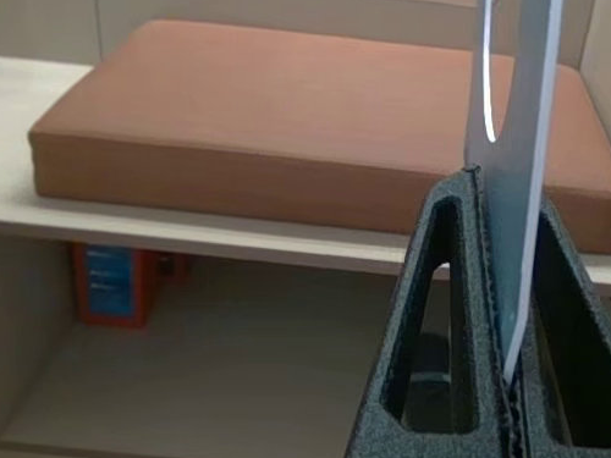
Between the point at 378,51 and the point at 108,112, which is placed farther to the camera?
the point at 378,51

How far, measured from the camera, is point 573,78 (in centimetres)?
113.2

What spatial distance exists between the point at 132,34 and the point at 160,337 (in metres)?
0.46

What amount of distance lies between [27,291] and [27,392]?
15.3cm

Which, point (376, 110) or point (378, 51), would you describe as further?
point (378, 51)

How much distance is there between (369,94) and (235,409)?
490 mm

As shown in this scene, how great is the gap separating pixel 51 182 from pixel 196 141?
175 millimetres

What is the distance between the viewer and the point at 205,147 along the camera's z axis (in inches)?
34.98

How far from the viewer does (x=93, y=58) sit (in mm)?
1325

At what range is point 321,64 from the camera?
1.12 meters

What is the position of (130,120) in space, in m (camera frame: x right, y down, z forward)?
(-0.194, -0.122, 0.927)

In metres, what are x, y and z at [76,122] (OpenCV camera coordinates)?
(-0.250, -0.117, 0.917)

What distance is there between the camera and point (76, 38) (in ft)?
4.29

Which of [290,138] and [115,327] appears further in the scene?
[115,327]

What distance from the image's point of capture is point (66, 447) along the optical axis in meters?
1.10

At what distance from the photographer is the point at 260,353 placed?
123.8 centimetres

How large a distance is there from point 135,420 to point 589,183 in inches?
27.78

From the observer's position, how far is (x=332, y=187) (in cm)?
88.7

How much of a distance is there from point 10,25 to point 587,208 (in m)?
0.95

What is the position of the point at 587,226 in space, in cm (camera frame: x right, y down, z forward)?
(32.1, -0.2, 85.8)

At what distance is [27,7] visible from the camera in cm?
129.6
